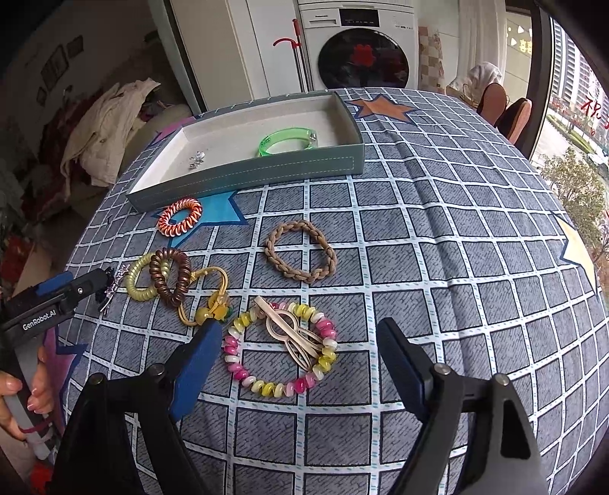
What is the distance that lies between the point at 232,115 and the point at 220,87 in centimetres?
81.1

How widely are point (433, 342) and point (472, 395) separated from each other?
75 mm

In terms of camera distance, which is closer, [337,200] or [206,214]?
[337,200]

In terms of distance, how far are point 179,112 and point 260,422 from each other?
1.290 metres

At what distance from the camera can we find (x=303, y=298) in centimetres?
15.9

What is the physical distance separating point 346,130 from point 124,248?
317 mm

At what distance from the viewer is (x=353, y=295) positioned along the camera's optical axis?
15.5cm

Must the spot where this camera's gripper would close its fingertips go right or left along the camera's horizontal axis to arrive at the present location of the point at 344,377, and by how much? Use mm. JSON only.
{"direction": "right", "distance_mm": 26}

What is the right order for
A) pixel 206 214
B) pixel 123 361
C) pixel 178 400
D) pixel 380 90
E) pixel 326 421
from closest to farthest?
pixel 178 400 → pixel 326 421 → pixel 123 361 → pixel 206 214 → pixel 380 90

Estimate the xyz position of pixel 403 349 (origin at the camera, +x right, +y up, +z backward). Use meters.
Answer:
(0.041, -0.035, -0.080)

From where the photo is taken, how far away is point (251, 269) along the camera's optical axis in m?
0.179

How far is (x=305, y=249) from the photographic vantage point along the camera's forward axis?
183 mm

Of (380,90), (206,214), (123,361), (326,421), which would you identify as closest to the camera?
(326,421)

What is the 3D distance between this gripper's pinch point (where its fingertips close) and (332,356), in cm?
2.7

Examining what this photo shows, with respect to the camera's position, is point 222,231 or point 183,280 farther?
point 222,231

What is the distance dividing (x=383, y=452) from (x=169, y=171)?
41.3cm

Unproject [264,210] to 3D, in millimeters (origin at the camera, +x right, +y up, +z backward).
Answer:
(-31, 47, -215)

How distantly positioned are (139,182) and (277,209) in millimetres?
215

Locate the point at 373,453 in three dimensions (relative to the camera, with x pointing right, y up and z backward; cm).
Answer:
(4.3, -11.0, -9.4)

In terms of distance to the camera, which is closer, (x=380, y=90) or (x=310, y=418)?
(x=310, y=418)

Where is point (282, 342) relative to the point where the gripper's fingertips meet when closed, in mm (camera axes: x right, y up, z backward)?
(-11, -16, -14)

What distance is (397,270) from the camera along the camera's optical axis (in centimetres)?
15.6

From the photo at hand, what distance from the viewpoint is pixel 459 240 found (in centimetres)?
16.1

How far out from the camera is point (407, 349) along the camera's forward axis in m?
0.080

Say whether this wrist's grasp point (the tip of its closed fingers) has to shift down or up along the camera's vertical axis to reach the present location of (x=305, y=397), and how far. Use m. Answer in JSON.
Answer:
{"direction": "down", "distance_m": 0.044}

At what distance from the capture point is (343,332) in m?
0.141

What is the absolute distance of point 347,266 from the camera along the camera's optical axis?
16.8cm
